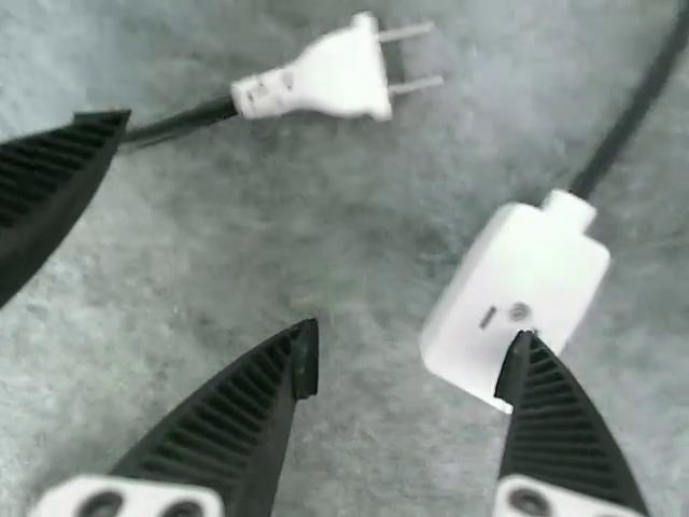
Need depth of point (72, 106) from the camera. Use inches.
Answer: 5.6
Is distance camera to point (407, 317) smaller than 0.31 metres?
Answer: yes
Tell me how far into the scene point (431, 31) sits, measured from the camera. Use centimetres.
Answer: 12.7
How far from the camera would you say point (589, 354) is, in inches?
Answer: 5.6
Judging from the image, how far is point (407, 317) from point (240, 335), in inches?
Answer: 2.1
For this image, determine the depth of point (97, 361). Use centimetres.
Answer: 16.1
